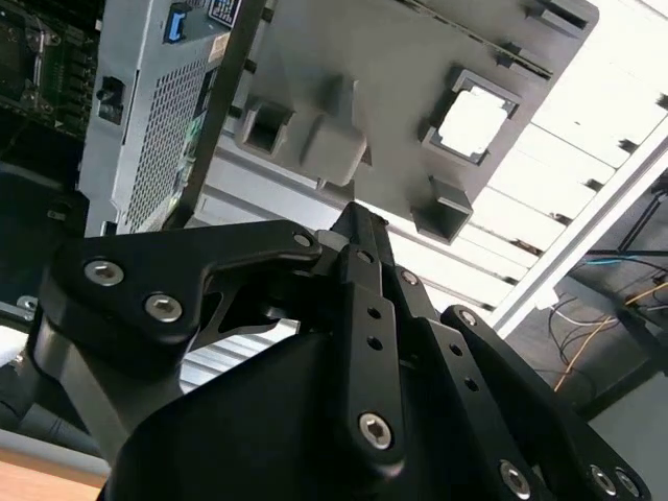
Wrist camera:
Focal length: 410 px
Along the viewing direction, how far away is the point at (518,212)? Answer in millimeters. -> That's 385 mm.
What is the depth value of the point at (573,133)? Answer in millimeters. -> 344 mm.
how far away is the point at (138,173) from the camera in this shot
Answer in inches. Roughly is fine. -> It's about 9 in away.
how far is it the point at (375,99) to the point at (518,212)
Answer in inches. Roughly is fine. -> About 7 in.
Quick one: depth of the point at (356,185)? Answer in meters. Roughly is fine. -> 0.37 m, roughly.
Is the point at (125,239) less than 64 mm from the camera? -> No
